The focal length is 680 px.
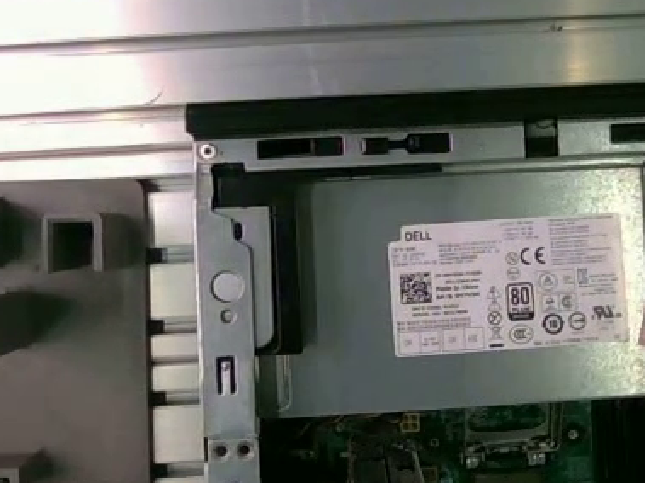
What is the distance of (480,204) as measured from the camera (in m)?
0.218

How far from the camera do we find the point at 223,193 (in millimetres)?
208

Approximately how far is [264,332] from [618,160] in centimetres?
12.7

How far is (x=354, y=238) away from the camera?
0.717 ft

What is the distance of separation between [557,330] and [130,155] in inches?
10.08

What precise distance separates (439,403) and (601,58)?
25.1 centimetres

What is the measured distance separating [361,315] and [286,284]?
28mm

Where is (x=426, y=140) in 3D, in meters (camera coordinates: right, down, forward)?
(0.032, -0.032, 0.208)

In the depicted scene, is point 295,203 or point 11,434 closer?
point 295,203

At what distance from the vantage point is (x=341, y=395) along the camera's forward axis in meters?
0.221

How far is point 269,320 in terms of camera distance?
20.8cm

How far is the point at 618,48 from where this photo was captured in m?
0.373

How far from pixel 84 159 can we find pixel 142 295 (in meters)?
0.083

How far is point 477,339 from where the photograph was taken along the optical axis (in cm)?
22.0

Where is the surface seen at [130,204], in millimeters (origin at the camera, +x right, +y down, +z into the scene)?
(-106, -20, 374)

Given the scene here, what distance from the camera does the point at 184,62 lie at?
0.376m

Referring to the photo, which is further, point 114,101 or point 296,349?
point 114,101

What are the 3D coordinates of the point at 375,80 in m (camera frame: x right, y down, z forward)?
(0.030, -0.091, 0.375)

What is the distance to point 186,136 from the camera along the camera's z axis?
37.8 centimetres

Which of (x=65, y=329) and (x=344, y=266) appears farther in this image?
(x=65, y=329)

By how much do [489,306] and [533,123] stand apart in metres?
0.061
